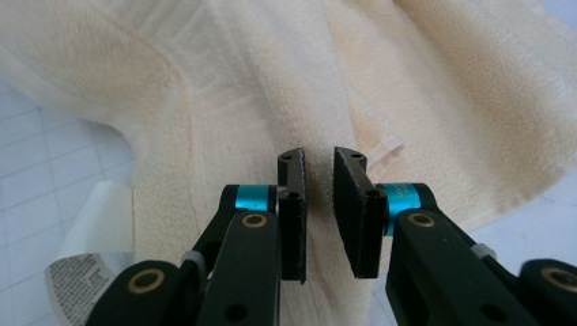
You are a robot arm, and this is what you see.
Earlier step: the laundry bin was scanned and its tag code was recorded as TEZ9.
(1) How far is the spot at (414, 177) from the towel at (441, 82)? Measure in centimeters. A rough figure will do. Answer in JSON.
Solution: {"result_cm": 7}
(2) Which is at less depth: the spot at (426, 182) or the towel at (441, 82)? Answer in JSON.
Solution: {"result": "spot at (426, 182)"}
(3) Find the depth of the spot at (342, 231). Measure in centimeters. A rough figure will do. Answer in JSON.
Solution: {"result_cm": 9}
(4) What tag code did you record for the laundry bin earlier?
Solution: TEZ9
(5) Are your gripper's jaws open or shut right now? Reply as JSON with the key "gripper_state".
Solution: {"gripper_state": "open"}
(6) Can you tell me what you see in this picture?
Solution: My black gripper jaws with blue bands are positioned over a rumpled cream towel that has a white printed label and lies on a pale surface with grid lines.
